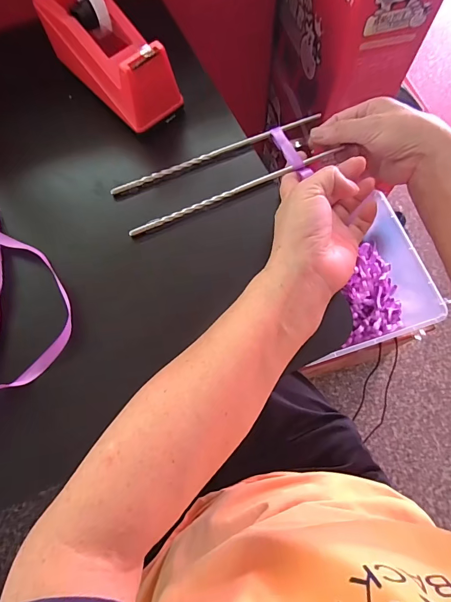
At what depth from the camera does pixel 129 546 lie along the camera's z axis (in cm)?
20.7

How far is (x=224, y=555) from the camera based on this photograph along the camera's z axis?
0.991ft

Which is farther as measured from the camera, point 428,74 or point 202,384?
point 428,74

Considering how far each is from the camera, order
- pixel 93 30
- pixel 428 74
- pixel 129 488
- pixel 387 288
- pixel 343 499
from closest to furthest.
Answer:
1. pixel 129 488
2. pixel 93 30
3. pixel 343 499
4. pixel 387 288
5. pixel 428 74

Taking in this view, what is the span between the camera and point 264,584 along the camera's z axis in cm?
25.9

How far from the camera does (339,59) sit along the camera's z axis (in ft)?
1.453

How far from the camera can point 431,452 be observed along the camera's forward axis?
0.972 meters

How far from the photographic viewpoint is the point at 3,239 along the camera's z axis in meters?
0.327

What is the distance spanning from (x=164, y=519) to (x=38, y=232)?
472 millimetres

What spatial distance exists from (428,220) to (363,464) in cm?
29.2

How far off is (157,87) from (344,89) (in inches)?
10.44

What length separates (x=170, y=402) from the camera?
226 mm

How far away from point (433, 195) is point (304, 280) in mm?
171

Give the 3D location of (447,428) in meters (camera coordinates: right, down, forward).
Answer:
(0.614, 0.353, 0.993)

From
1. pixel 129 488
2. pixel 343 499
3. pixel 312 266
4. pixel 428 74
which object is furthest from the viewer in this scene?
pixel 428 74

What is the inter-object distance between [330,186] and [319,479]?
0.310 meters

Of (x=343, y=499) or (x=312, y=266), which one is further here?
(x=343, y=499)

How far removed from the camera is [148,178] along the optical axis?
13.65 inches

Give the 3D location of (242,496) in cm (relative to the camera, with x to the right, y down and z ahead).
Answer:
(1.8, 21.3, 39.1)

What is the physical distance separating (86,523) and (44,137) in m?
0.477

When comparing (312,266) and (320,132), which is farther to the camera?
(320,132)

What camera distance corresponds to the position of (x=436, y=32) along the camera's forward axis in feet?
5.475

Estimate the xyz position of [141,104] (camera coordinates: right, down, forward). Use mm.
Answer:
(-80, -187, 343)
